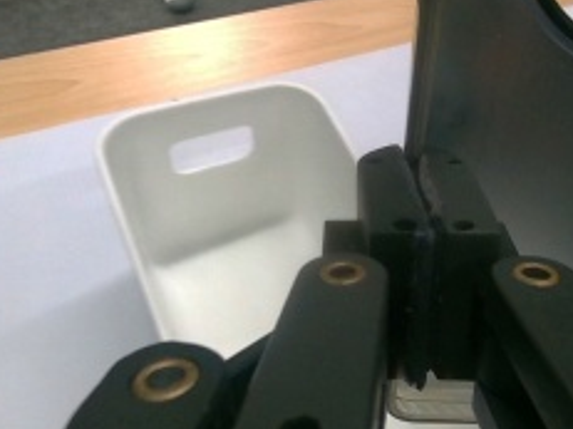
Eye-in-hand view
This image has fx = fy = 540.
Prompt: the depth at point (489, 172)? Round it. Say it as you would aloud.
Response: Thirteen centimetres.

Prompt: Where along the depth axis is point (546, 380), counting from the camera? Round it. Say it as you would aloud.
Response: Six centimetres.

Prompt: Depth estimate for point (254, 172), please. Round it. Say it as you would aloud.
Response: Twenty-nine centimetres.

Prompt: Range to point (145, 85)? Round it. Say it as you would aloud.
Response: Forty-one centimetres.

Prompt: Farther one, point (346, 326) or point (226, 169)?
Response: Point (226, 169).

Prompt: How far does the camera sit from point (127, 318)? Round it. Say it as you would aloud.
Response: Twenty-eight centimetres.

